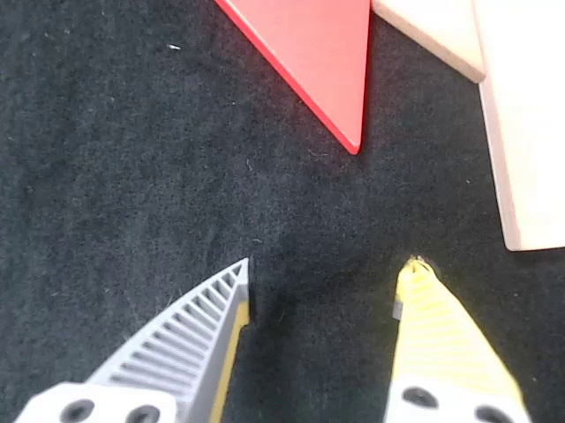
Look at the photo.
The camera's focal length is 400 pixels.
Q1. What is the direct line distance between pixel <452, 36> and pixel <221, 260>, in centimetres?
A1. Roughly 11.4 centimetres in a straight line.

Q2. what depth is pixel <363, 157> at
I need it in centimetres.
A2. Roughly 14.1 centimetres from the viewpoint.

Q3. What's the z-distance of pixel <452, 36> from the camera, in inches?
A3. Looks like 5.6 inches.

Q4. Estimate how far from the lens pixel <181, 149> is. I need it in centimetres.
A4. Pixel <181, 149> sits about 14.3 centimetres away.

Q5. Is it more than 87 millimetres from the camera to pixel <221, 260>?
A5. Yep

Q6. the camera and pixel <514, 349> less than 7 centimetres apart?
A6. Nope

